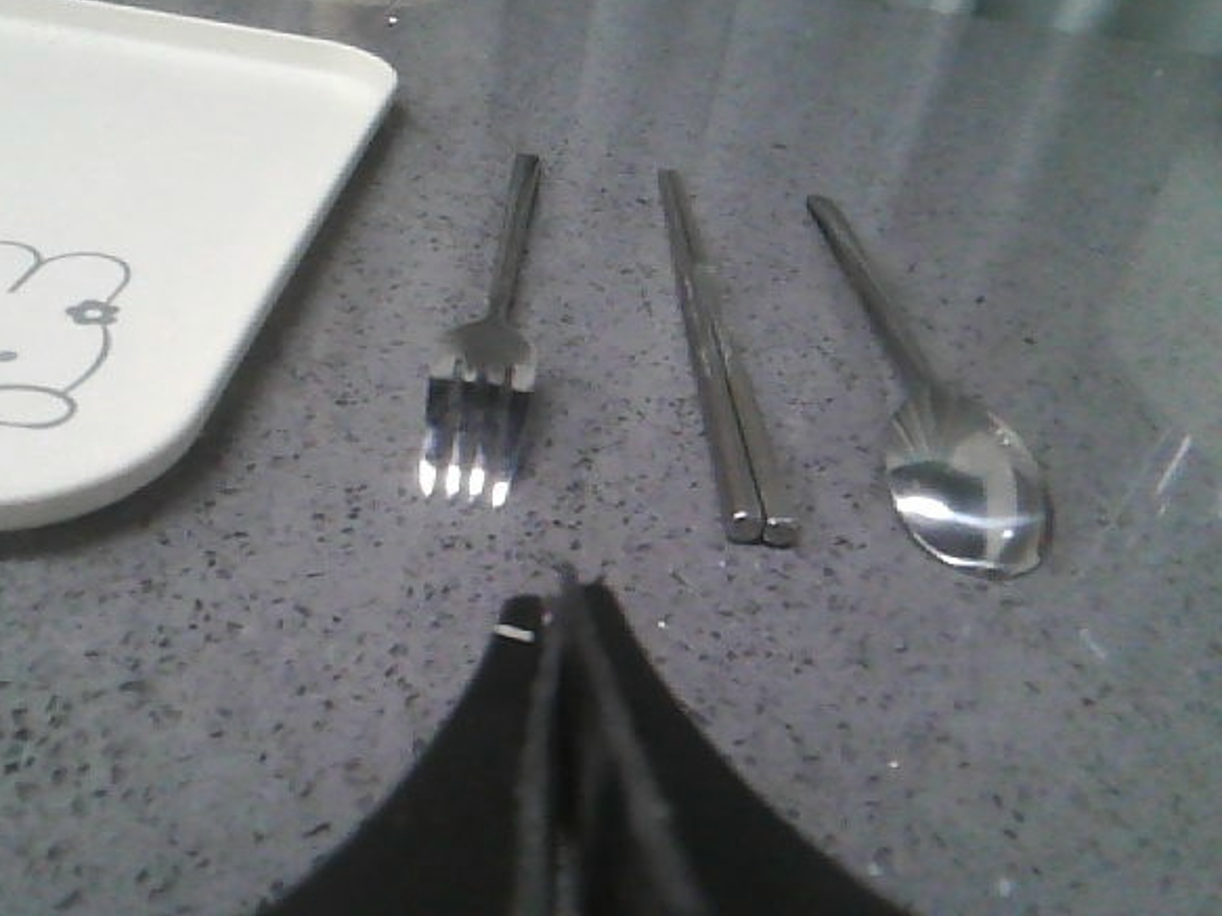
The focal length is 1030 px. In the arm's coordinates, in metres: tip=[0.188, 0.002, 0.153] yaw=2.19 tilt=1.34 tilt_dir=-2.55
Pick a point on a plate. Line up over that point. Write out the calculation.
Plate: at (112, 181)
Going straight down, the gripper lands at: (537, 910)
Gap right in the picture ≈ -0.124 m
Gap up in the picture ≈ 0.204 m
Picture right, in the arm's axes = (cos(yaw), sin(yaw)) = (cos(2.19), sin(2.19)) = (-0.580, 0.814)
Picture up, in the arm's axes = (-sin(yaw), cos(yaw)) = (-0.814, -0.580)
Move = gap right · picture right + gap up · picture up = -0.124 · (-0.580, 0.814) + 0.204 · (-0.814, -0.580) = (-0.094, -0.219) m
Target = tip + move = (0.188, 0.002) + (-0.094, -0.219) = (0.094, -0.217) m
Distance to move = √((-0.094)² + (-0.219)²) = 0.238 m
Lined up before the move (within 0.02 m)? 0.238 ≥ 0.02, so no
